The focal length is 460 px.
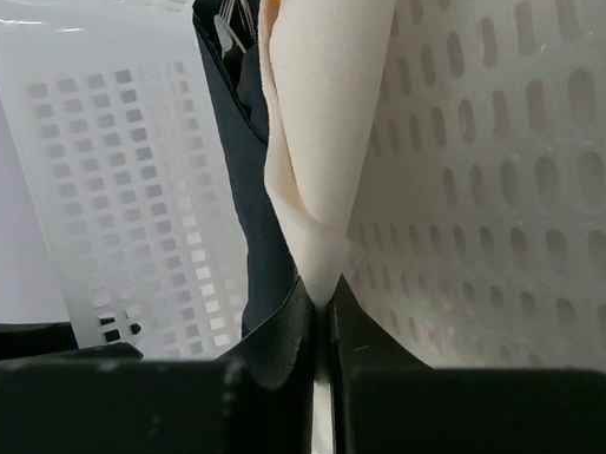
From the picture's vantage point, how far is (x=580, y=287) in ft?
0.297

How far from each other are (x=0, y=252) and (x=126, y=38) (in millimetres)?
297

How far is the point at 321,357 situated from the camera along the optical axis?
0.111 m

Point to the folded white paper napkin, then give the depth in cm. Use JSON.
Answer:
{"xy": [324, 117], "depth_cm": 10.8}

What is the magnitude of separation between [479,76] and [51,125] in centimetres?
26.1

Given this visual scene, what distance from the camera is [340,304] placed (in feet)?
0.378

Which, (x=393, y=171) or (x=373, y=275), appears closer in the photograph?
(x=393, y=171)

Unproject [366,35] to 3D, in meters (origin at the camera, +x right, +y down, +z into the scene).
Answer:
(0.014, -0.043, 0.104)

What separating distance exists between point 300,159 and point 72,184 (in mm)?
215

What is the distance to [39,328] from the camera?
10.78 inches

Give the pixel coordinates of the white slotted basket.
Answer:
(513, 176)

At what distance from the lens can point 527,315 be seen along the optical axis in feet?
0.345

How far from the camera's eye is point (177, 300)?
0.965 feet

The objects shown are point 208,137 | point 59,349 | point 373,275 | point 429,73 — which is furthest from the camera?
point 208,137

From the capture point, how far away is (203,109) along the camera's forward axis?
30.5 centimetres

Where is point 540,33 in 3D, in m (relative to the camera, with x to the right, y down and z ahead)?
(0.045, -0.036, 0.084)

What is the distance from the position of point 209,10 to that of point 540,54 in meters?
0.176

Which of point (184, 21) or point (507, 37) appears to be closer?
point (507, 37)

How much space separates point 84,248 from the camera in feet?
0.898
